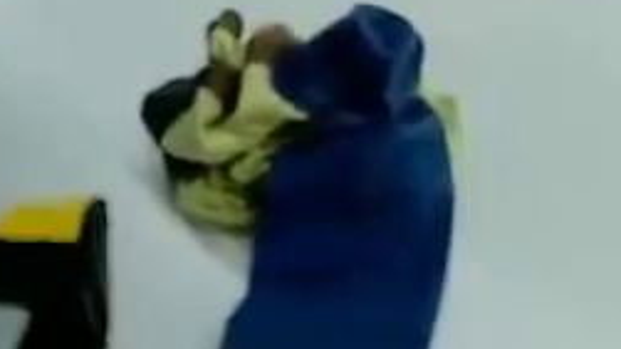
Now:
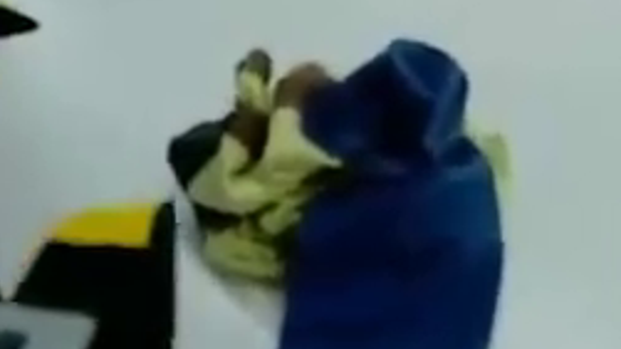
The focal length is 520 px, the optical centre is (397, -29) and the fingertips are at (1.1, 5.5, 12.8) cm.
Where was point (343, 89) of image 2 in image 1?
[309, 49]
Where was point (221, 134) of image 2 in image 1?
[196, 88]
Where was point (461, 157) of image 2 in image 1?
[415, 115]
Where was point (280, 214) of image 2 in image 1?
[250, 164]
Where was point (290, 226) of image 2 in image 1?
[260, 175]
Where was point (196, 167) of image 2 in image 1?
[170, 119]
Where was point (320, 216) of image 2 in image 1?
[287, 166]
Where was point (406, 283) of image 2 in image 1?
[365, 229]
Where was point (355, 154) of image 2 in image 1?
[320, 109]
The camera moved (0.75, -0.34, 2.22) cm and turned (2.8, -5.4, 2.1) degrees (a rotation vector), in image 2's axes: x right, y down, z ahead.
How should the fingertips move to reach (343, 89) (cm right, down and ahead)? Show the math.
Match in image 1: (309, 49)
Lens distortion: too large to triangulate
Depth by eye: about 26.8 cm
Right of the camera: about -2.8 cm
Down from the camera: about 6.3 cm
From the fingertips = (right, down, depth) - fingertips = (-2.8, 6.3, 26.8) - (1.1, 5.5, 12.8) = (-3.9, 0.8, 14.0) cm
Between the fingers? no
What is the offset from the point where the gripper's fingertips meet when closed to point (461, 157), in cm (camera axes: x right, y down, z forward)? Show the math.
Match in image 1: (415, 115)
Lens distortion: too large to triangulate
Depth by eye: about 26.4 cm
Right of the camera: about 3.4 cm
Down from the camera: about 9.9 cm
From the fingertips = (right, down, depth) - fingertips = (3.4, 9.9, 26.4) - (1.1, 5.5, 12.8) = (2.3, 4.4, 13.6) cm
Between the fingers? no
